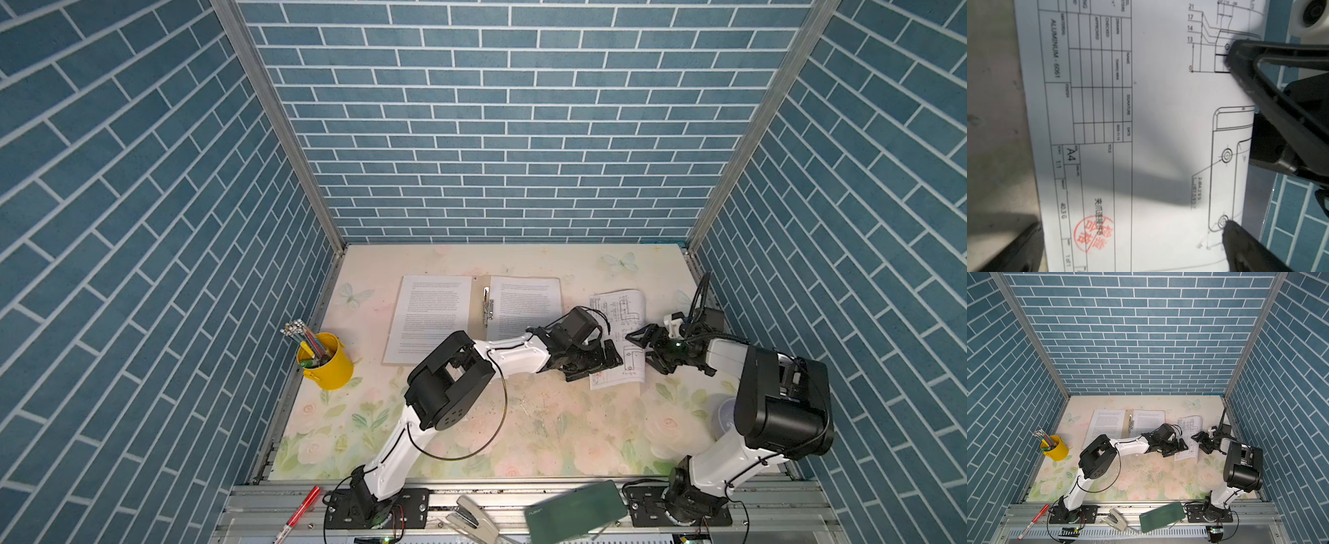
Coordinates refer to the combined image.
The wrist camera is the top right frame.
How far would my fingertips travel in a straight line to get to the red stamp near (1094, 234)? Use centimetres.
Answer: 2.2 cm
